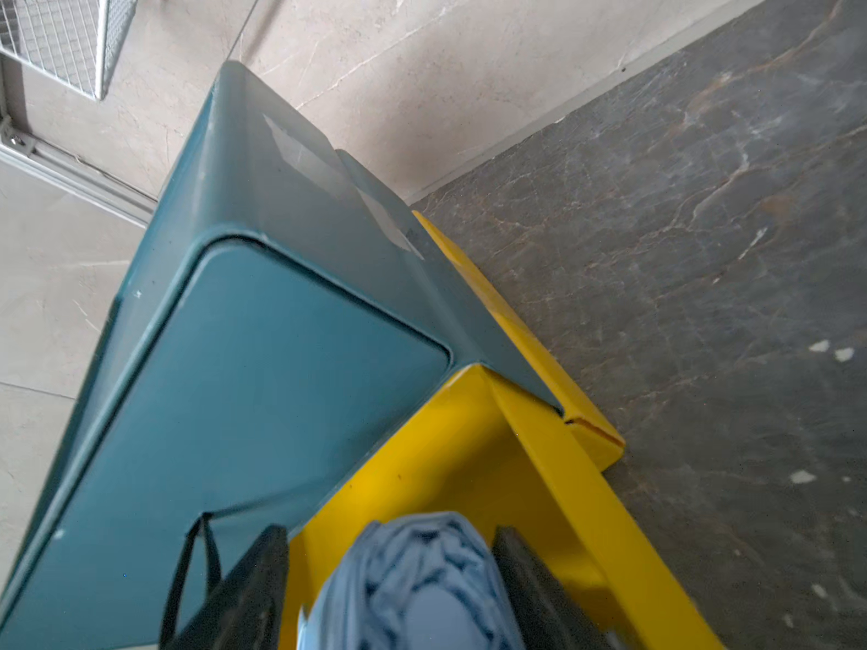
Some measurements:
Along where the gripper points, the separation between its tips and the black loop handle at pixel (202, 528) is 1.7 cm.
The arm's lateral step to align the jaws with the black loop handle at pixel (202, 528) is 6.2 cm to the left.
